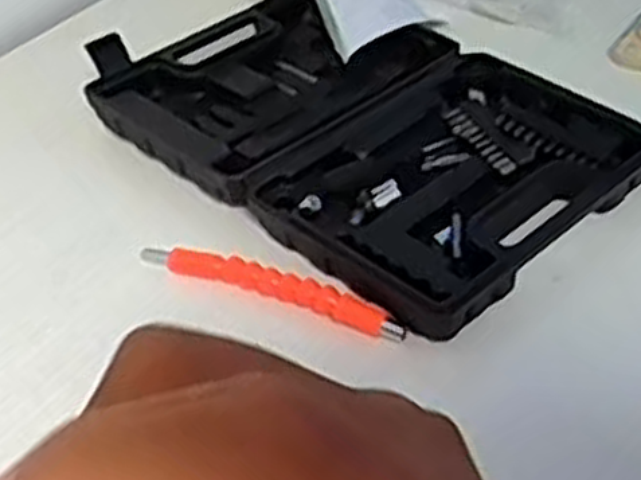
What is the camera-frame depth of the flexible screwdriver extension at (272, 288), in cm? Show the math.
Edges: (143, 248), (405, 330)
Physical size parallel to the image plane ≈ 15.3 cm
Size in pixels = √((405 - 143)² + (330 - 248)²) = 275 px
Focal length ≈ 1040 px
Depth = focal length · physical size / size in pixels = 1040 · 15.3 / 275 = 57.9 cm
